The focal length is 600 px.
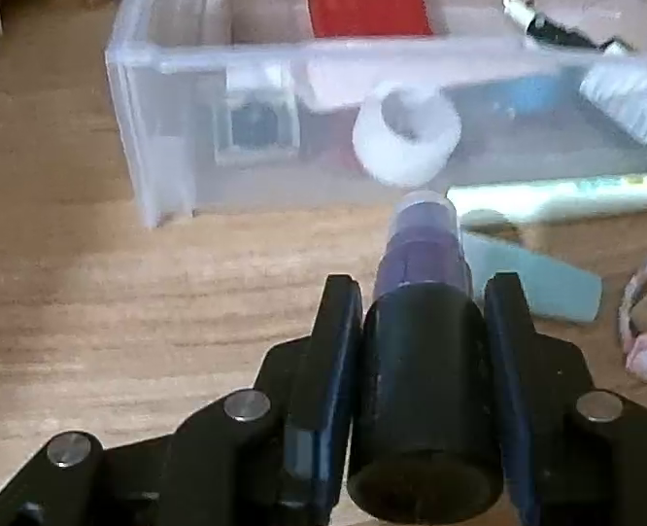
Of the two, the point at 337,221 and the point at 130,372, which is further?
the point at 337,221

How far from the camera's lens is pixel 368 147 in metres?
0.20

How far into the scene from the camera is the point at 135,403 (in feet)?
0.59

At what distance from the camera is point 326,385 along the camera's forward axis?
0.10 m

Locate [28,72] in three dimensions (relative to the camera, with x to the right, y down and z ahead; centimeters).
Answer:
(-15.2, -8.6, 26.4)

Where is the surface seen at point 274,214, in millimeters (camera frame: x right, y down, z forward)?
(-19, -18, 225)

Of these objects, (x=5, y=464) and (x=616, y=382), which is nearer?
(x=5, y=464)

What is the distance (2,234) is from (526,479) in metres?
0.20

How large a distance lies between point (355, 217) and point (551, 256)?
0.253 feet

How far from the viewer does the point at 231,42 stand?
283 millimetres

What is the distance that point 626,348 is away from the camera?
192 mm

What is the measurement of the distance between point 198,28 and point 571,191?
185 millimetres

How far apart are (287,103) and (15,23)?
21.3 centimetres

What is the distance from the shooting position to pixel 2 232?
0.688ft

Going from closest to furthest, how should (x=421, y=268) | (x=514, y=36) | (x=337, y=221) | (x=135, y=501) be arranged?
(x=135, y=501) → (x=421, y=268) → (x=337, y=221) → (x=514, y=36)

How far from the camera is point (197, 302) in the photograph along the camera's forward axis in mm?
201

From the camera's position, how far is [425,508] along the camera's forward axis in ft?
0.31

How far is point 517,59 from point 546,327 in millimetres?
94

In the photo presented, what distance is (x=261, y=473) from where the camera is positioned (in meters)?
0.08

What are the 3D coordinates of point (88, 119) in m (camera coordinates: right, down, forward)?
(-0.107, -0.059, 0.248)

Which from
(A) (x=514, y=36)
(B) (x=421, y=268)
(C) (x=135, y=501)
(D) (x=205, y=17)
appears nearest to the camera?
(C) (x=135, y=501)

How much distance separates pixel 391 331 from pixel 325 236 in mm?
114

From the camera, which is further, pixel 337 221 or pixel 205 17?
pixel 205 17
